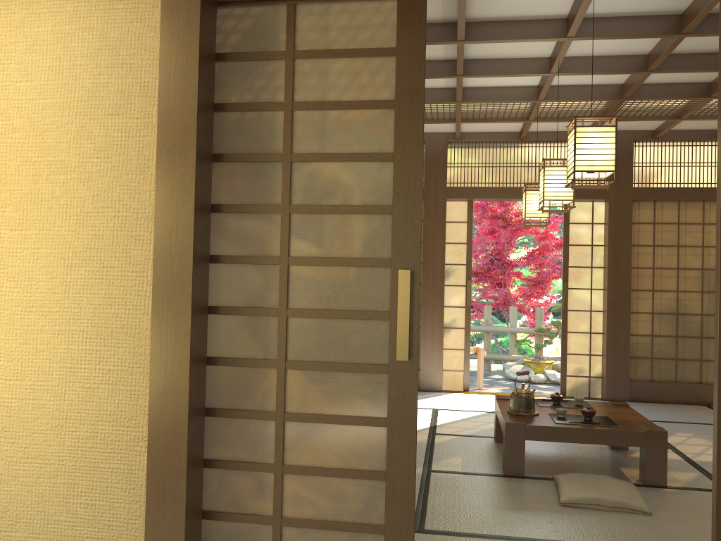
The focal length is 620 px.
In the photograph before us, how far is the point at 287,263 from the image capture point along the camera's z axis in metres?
2.17

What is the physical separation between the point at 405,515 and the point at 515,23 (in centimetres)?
339

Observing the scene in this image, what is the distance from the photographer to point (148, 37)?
213 cm

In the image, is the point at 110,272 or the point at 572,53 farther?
the point at 572,53

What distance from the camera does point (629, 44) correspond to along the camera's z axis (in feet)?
15.1

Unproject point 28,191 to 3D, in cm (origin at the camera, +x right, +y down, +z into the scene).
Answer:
(-116, -28, 219)

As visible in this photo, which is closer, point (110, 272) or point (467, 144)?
point (110, 272)

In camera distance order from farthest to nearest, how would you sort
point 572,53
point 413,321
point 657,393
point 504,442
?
point 657,393 > point 572,53 > point 504,442 > point 413,321

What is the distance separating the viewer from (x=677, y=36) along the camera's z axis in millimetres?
4097

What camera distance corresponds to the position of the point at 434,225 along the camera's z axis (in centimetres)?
721

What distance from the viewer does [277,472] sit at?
2159 mm

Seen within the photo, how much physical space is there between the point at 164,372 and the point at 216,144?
2.68 ft

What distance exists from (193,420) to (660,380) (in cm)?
622

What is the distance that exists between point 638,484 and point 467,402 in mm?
2669

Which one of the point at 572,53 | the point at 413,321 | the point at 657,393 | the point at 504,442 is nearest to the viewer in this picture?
the point at 413,321

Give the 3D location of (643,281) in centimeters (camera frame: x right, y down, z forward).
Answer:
(315, 12, 695)

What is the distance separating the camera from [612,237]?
6919 mm

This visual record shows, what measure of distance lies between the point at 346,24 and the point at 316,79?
217mm

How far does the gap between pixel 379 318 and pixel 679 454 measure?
146 inches

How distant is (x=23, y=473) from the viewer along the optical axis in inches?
85.3

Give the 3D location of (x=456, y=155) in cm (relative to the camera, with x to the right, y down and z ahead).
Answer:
(112, -134, 728)

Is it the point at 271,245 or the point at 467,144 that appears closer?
the point at 271,245

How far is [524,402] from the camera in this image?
4342 mm
